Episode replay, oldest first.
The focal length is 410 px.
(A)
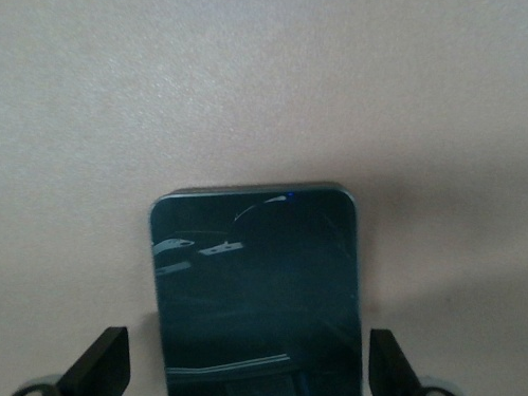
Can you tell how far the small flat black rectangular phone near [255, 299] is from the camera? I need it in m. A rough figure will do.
0.15 metres
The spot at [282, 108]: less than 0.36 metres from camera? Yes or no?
yes
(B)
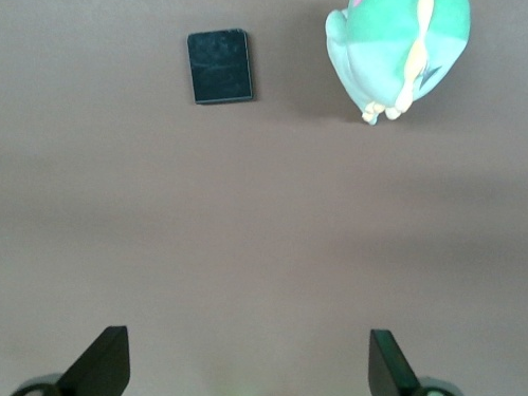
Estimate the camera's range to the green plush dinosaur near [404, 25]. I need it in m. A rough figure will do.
0.31 metres
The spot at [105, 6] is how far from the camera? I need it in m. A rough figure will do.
0.50 metres
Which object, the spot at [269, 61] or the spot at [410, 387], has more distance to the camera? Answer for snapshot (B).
the spot at [269, 61]
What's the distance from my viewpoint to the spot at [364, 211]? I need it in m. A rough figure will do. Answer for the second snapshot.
0.55 metres
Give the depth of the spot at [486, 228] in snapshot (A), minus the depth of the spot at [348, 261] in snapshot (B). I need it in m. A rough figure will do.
-0.42 metres
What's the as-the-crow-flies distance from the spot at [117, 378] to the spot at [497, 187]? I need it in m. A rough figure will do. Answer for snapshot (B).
0.52 metres
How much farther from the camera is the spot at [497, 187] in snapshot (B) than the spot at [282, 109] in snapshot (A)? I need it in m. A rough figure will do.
0.37 metres
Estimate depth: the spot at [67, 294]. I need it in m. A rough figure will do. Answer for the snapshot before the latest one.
0.17 metres
